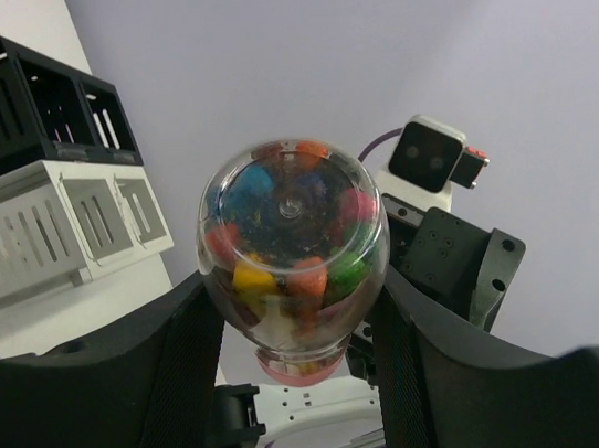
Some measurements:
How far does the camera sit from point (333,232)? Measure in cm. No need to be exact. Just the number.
9
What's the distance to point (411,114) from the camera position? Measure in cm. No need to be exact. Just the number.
78
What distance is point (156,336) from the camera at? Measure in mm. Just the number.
85
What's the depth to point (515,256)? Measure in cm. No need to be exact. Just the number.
24
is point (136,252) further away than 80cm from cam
nope
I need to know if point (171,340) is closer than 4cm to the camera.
nope
